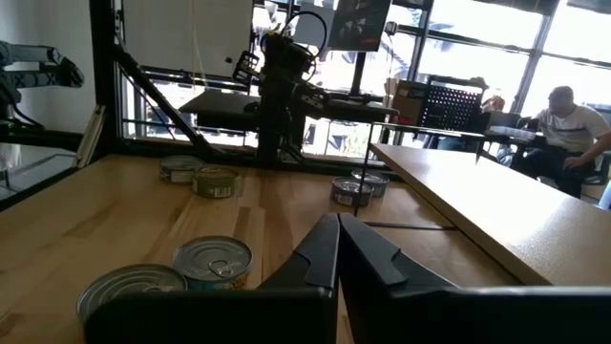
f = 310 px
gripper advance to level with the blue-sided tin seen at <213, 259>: 19 centimeters.
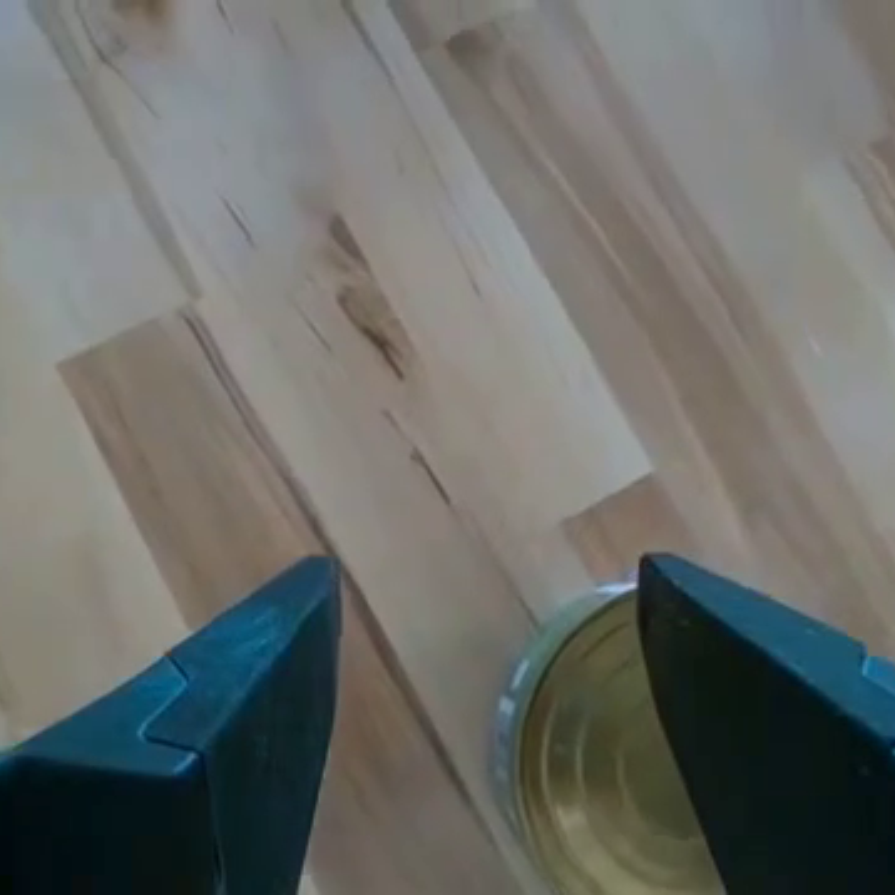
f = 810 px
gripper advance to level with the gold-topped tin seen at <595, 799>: 4 centimeters.
